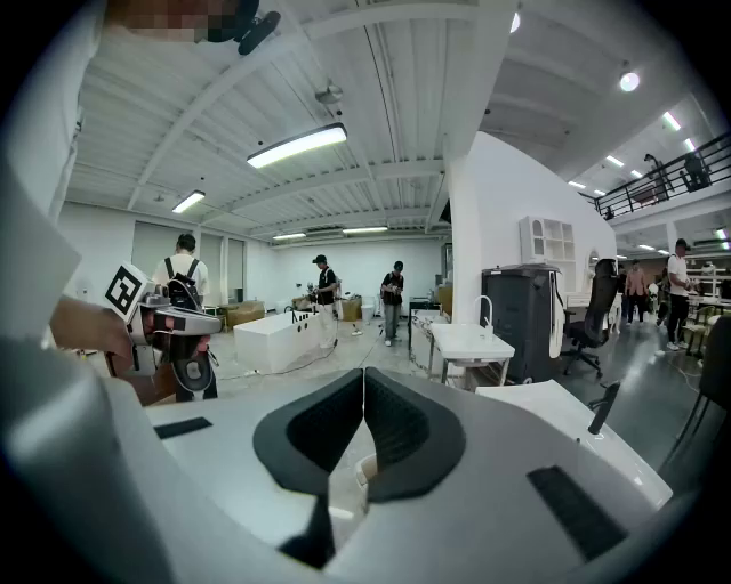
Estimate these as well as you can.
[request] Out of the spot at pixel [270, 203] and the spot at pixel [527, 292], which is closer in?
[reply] The spot at pixel [527, 292]
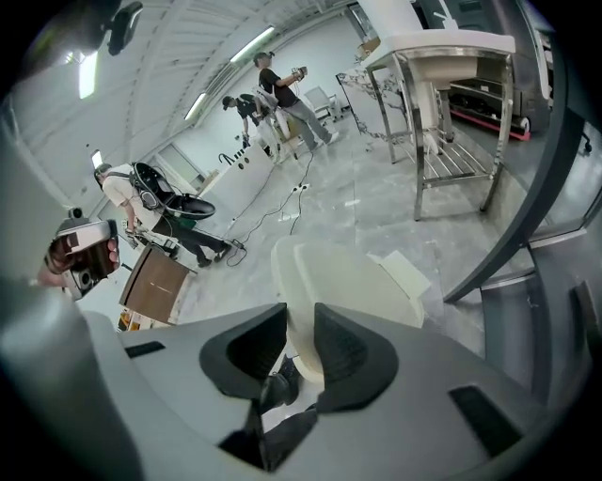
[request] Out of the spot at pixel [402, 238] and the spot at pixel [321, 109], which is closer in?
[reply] The spot at pixel [402, 238]
